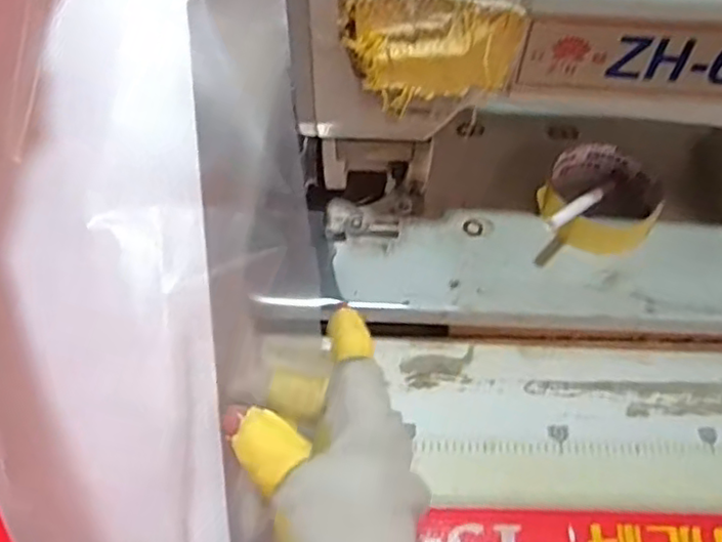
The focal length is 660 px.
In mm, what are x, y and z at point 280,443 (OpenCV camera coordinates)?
(-36, 76, 298)

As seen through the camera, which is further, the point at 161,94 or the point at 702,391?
the point at 702,391

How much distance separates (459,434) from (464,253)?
0.399 feet

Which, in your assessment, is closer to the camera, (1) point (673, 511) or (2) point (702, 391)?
(1) point (673, 511)

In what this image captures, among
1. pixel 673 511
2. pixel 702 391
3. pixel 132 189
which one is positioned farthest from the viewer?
pixel 702 391

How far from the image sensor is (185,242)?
1.001ft

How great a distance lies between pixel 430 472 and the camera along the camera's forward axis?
16.85 inches

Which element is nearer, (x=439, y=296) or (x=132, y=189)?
(x=132, y=189)

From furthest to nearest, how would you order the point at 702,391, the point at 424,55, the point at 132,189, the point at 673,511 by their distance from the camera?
the point at 702,391
the point at 673,511
the point at 424,55
the point at 132,189

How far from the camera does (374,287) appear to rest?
1.462ft

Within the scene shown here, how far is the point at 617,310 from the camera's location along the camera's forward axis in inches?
17.32

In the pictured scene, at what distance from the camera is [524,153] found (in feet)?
1.704

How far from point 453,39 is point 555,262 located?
0.191 m

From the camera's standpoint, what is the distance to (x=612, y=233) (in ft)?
1.508

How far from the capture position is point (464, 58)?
32.9cm

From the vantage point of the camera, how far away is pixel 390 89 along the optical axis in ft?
1.130

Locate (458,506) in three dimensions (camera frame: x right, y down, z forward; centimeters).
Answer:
(6.0, 14.5, 41.6)

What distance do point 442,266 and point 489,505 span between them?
0.154 m

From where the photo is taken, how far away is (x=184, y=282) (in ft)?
1.000

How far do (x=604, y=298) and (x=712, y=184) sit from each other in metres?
0.134

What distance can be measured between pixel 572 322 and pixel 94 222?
30.3 cm

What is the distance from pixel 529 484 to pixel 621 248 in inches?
6.70

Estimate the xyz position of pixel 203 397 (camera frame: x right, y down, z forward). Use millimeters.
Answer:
(-75, 59, 320)
